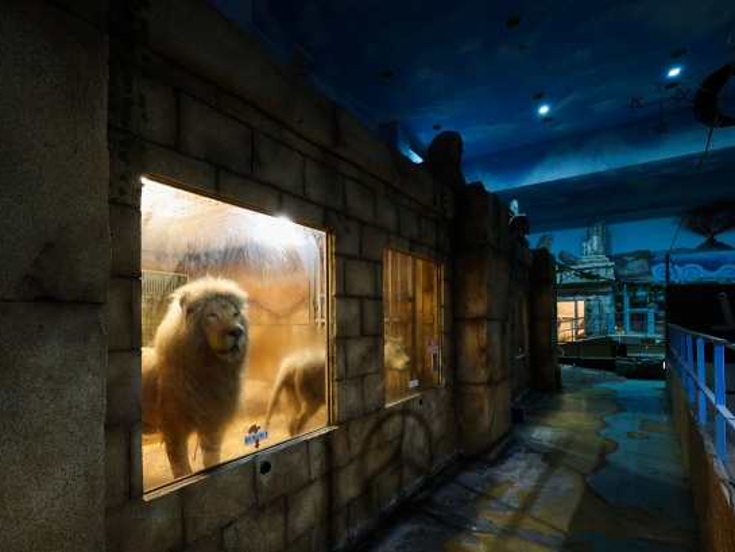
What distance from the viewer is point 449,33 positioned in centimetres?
911

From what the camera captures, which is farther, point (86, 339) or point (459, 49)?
point (459, 49)

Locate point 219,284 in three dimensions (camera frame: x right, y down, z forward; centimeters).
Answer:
(-104, 6, 280)

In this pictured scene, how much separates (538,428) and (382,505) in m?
4.34

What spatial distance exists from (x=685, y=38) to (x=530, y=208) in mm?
14139

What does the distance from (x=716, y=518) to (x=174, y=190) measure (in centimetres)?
439

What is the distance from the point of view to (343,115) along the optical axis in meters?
3.52

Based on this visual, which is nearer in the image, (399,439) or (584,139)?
(399,439)

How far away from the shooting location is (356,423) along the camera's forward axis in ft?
12.2

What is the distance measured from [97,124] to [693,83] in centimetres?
1611

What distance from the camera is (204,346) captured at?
2.74m

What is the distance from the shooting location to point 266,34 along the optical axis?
8.92 metres

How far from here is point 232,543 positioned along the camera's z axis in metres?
2.52

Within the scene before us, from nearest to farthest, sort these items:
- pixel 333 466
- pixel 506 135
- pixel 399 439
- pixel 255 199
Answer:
pixel 255 199
pixel 333 466
pixel 399 439
pixel 506 135

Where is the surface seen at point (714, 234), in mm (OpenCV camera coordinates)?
(19945, -2406, 20890)

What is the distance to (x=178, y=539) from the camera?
2227 millimetres

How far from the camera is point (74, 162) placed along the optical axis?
1.65 m

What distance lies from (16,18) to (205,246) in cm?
144

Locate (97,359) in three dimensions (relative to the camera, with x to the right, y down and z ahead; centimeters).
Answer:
(-113, 35, 168)

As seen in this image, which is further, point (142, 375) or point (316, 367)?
point (316, 367)

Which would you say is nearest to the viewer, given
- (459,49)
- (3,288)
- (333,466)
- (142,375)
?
(3,288)

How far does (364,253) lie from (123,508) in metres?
2.69

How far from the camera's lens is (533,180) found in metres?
17.4
